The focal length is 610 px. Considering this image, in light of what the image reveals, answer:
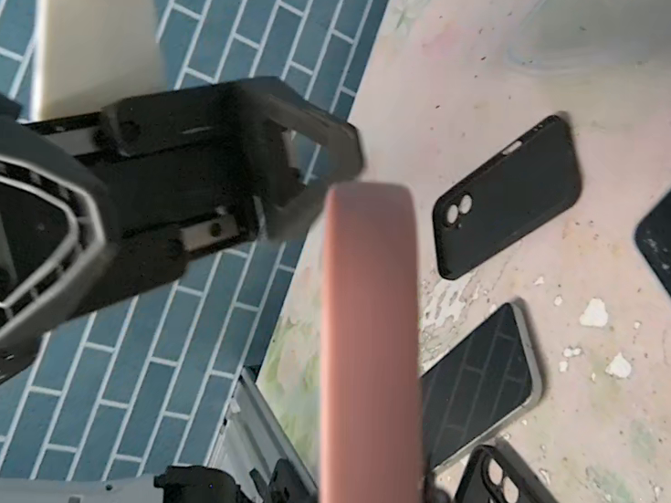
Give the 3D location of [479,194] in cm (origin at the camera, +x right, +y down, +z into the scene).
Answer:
(12.3, -4.6, 50.9)

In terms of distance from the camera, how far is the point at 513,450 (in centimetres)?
42.0

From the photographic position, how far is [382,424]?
68mm

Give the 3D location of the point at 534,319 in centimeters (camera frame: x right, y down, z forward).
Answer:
(14.0, 4.2, 43.1)

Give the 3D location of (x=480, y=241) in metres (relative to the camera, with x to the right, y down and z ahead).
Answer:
(0.119, -0.009, 0.495)

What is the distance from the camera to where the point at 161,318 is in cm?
83.1

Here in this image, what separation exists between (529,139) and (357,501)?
445 millimetres

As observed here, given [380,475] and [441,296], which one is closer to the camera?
[380,475]

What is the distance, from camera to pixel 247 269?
0.86m

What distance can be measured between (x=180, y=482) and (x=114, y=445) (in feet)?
1.16

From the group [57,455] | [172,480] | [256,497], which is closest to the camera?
[172,480]

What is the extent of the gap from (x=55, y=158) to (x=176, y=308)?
2.296 feet

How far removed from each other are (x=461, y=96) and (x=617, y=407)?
31.6 centimetres

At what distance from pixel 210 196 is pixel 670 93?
303 mm

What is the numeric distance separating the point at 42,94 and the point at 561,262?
0.34 m

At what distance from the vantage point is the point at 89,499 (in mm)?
498

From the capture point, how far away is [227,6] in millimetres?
774

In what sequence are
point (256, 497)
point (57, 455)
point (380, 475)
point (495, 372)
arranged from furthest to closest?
point (57, 455) → point (256, 497) → point (495, 372) → point (380, 475)

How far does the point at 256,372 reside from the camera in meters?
0.87

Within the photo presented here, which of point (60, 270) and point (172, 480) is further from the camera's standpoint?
point (172, 480)

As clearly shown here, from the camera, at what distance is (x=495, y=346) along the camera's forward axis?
44.4cm

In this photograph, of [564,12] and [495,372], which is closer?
[495,372]

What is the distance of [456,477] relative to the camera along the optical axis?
18.14 inches
